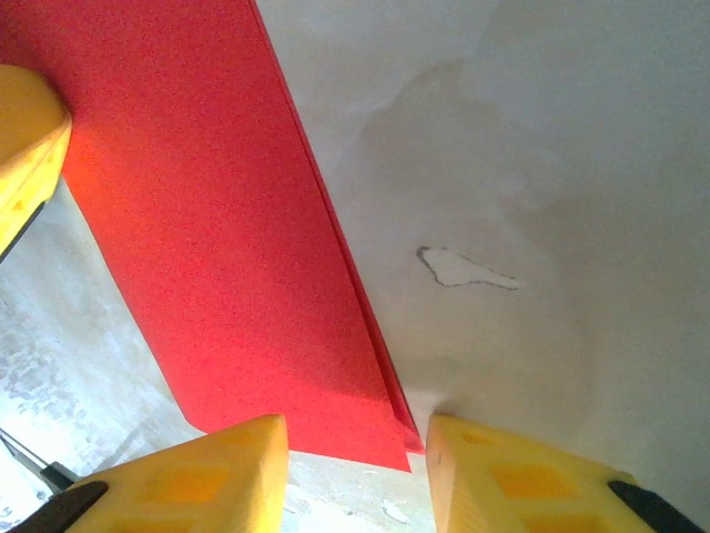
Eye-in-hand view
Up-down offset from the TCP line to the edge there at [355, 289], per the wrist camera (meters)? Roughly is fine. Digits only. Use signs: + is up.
0.03

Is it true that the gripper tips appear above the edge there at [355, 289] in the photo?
no

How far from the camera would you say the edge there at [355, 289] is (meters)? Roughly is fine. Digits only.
0.09

